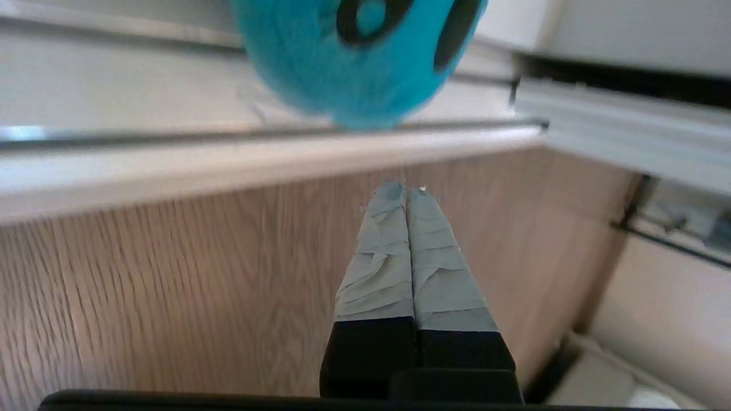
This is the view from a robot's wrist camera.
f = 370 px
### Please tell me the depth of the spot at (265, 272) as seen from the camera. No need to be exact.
About 33 centimeters.

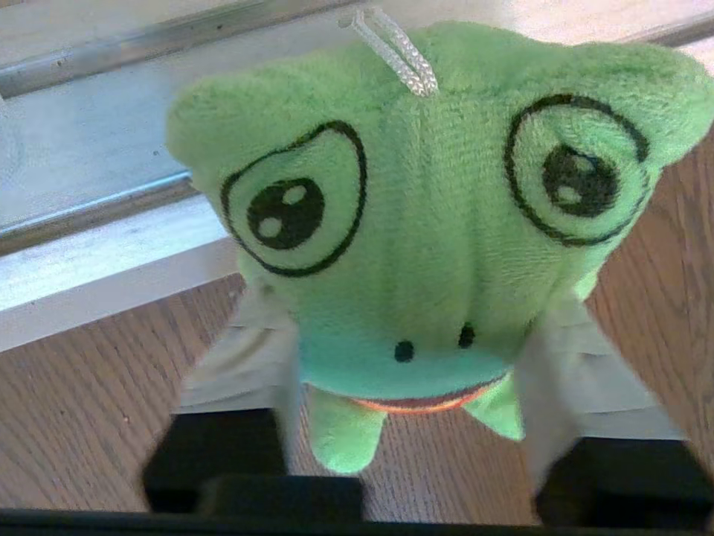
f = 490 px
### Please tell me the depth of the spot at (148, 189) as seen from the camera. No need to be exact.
About 15 centimeters.

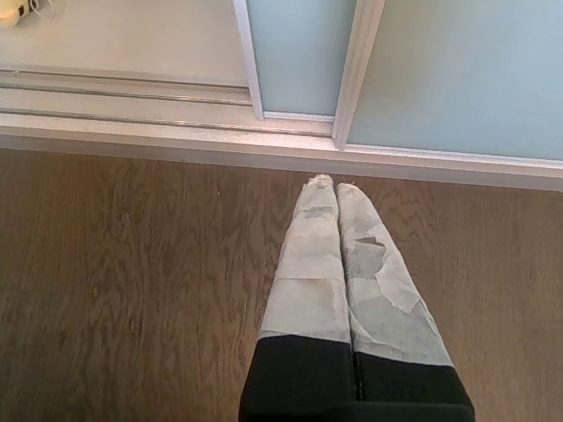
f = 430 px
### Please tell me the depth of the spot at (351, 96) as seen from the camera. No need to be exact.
About 46 centimeters.

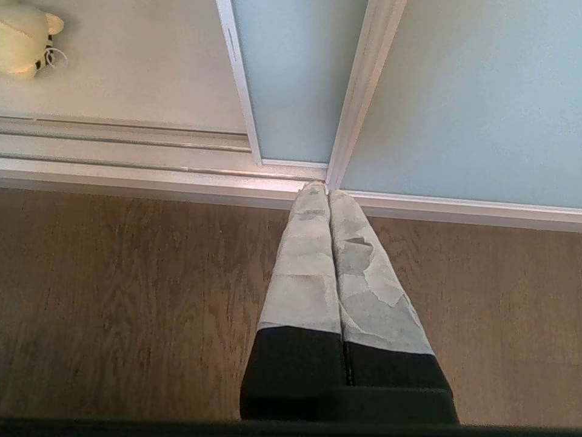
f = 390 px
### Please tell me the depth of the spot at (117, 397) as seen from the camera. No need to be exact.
About 58 centimeters.

